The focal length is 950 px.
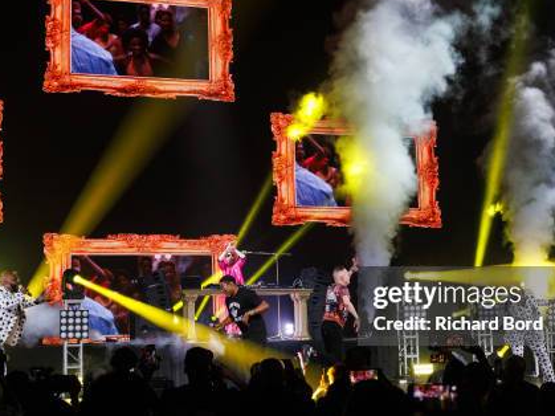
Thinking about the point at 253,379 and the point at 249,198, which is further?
the point at 249,198

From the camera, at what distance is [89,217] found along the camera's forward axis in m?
13.4

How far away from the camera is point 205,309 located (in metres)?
13.4

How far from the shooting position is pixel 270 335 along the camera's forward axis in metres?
13.6

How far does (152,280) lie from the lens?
1328 cm

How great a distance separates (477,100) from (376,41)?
2.03 m

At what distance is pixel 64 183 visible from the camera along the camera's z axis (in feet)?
43.8

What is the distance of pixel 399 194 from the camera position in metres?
15.1

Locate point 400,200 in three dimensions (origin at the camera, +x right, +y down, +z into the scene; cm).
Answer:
(195, -12, 1504)

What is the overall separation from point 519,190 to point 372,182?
2524 mm

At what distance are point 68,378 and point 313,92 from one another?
10.3 metres

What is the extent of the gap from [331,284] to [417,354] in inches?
73.2

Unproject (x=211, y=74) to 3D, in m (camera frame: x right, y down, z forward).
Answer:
(-1.00, -2.00, 14.35)

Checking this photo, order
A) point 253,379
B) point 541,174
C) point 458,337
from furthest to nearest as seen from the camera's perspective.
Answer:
1. point 541,174
2. point 458,337
3. point 253,379

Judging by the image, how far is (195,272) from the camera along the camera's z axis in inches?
538

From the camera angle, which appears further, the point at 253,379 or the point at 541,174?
the point at 541,174

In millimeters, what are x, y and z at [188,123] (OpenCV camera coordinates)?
(-1323, -1253, 14225)

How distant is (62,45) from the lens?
13.5m

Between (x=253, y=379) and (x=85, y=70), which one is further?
(x=85, y=70)

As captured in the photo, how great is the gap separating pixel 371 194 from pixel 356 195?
0.24 metres

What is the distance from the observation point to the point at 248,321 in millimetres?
10672

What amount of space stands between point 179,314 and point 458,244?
4.95m

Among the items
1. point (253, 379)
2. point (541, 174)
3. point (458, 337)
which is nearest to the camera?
point (253, 379)
